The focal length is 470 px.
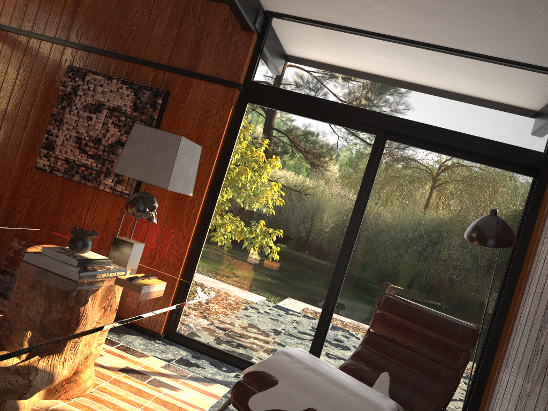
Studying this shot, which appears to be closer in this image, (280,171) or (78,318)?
(78,318)

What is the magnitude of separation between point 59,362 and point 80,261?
0.46 m

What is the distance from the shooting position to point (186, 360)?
3.23 m

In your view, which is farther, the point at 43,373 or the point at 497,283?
the point at 497,283

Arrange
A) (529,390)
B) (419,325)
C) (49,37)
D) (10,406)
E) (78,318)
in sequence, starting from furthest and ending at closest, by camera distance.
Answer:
(49,37), (419,325), (529,390), (10,406), (78,318)

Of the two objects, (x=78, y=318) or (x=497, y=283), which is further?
(x=497, y=283)

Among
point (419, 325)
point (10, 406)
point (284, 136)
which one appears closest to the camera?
point (10, 406)

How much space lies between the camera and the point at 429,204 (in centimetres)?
326

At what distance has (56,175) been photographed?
12.4 ft

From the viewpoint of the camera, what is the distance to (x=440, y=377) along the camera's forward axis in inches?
96.8

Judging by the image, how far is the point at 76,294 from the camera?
176 cm

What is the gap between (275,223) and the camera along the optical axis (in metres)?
3.44

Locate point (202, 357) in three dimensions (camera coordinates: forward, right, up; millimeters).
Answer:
(3381, -513, -1085)

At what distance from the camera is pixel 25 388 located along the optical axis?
5.95 feet

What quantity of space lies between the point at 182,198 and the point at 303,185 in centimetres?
90

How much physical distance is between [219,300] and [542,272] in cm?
210

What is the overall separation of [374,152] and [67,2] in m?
2.79

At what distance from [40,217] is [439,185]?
305cm

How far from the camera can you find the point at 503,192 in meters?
3.16

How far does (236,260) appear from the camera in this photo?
137 inches

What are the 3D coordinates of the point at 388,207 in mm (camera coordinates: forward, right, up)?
(3315, 798, -17)

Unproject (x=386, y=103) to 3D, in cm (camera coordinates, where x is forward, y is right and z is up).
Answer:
(333, 79, 72)

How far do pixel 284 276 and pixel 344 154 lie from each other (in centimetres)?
97
